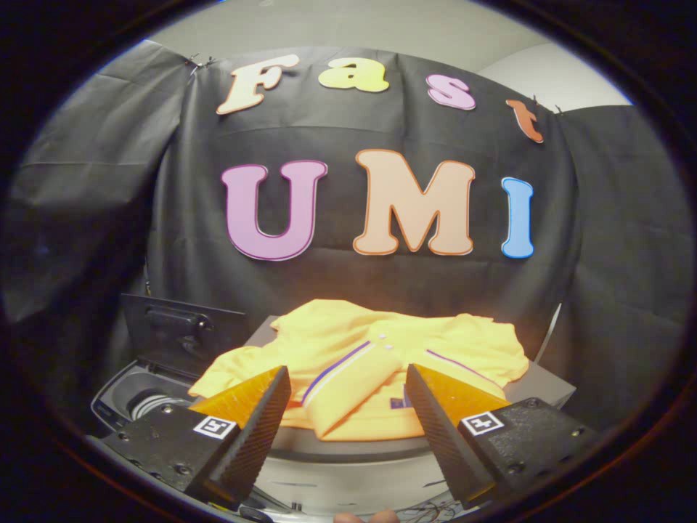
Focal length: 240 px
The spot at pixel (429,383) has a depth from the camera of 4.3 in.
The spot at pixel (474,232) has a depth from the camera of 23.1 in.
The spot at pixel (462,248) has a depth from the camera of 23.3 in.
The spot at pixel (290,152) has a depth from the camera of 22.2 in.
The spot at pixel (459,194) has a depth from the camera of 22.4 in.
